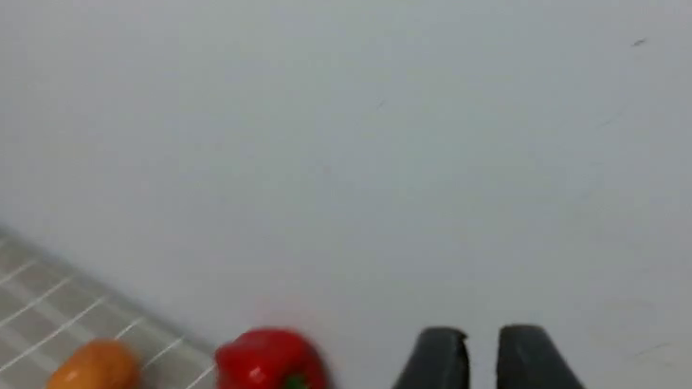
Prompt: What's the camera depth reading for the spot at 133,55, in centimeters? Just the number.
Response: 68.5

Prompt: Find the distance between the spot at 422,68 and the camera. In centimeters, please. Just the number.
Response: 51.4

Prompt: Depth of the spot at 51,225 from the viewer, in centimeters? Just the number.
Response: 89.8

Prompt: Checking: how far is the spot at 118,83 from the spot at 30,148, in centimeters? Just the number.
Response: 17.9

Prompt: Need depth of the spot at 118,83 from the camera. In centimeters, please. Just the number.
Response: 71.4

Prompt: Depth of the spot at 448,295 from the viewer, in centimeters? Just the number.
Response: 59.3

